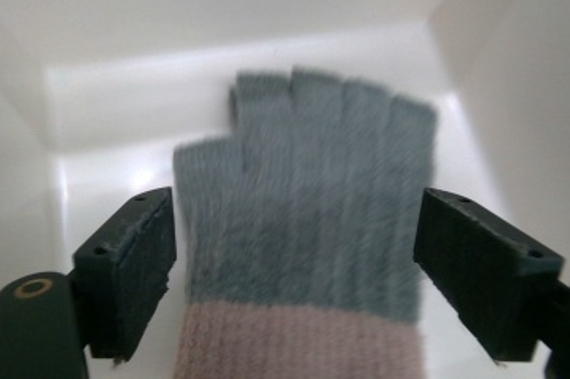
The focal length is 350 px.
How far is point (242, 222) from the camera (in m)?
0.157
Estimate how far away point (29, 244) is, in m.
0.138
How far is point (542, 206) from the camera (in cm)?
16.1
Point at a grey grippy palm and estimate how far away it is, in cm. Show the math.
Pixel: (300, 190)
Edges: (289, 303), (312, 71)
Size in pixels = sqrt((312 - 289)^2 + (303 - 71)^2) = 233 px
Physical size: about 11.3 cm
Distance = focal length * physical size / size in pixels = 350 * 11.3 / 233 = 17.0 cm
